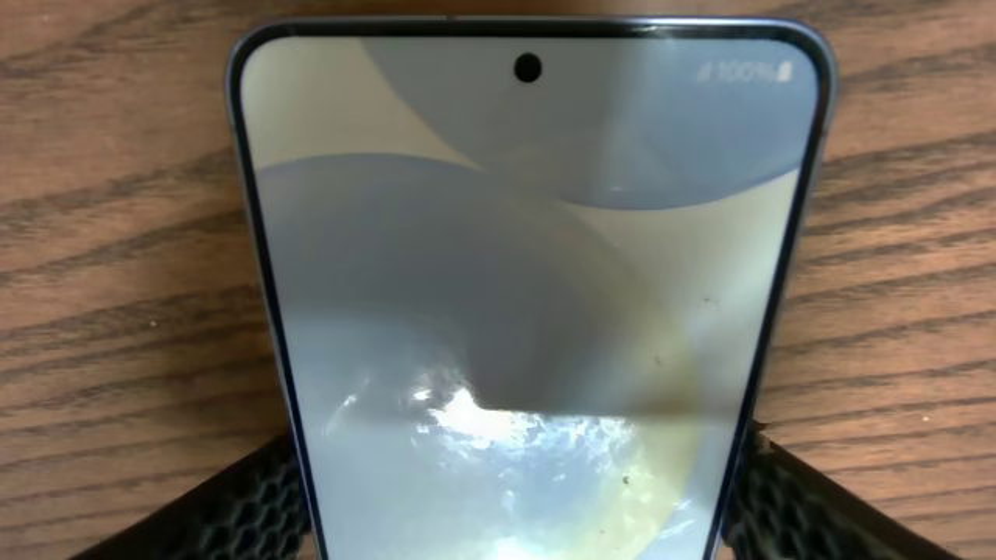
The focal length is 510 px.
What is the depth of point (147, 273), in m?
0.080
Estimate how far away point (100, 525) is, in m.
0.104
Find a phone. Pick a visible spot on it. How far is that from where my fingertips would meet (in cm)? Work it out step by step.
Where the fingertips would meet: at (494, 460), depth ≈ 9.5 cm
Phone: at (526, 181), depth ≈ 6.7 cm
Forward = object depth - fingertip depth = 6.7 - 9.5 = -2.8 cm
Right of the fingertips ≈ 0.5 cm
Down from the fingertips ≈ -4.7 cm
Straight-line distance = sqrt(forward^2 + right^2 + down^2) = sqrt((-2.8)^2 + 0.5^2 + (-4.7)^2) = 5.5 cm
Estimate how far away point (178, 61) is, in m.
0.068
